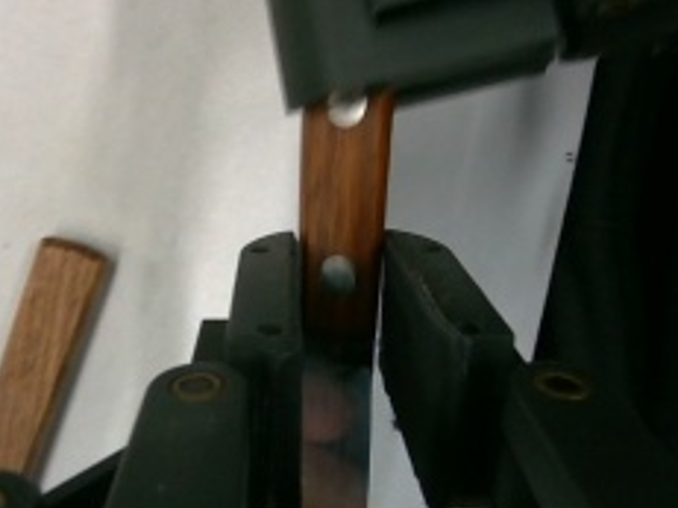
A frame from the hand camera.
Query: Depth of the reddish-brown wooden-handled knife near (x=341, y=204) from the viewer? No need to be exact.
Result: About 3 inches.
Query: Depth of point (x=365, y=321) from the viewer? No need to be exact.
Result: About 4 inches.
Query: Depth of point (x=36, y=239) from the viewer? No need to be exact.
Result: About 6 inches.
Query: Depth of point (x=280, y=154) from the viewer? No need to be exact.
Result: About 6 inches.
Query: Depth of point (x=362, y=10) from the viewer? No need to be exact.
Result: About 3 inches.
Query: Depth of point (x=292, y=377) from the viewer? No need to be exact.
Result: About 3 inches.
